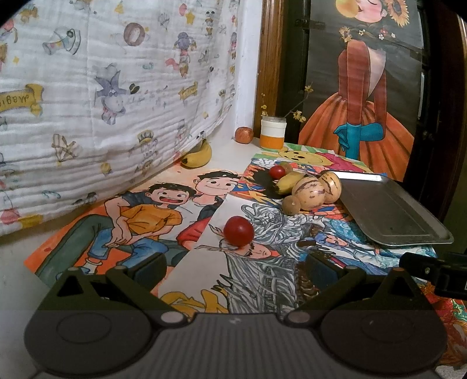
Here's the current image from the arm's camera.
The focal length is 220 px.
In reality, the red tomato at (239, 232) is 3.3 centimetres wide.
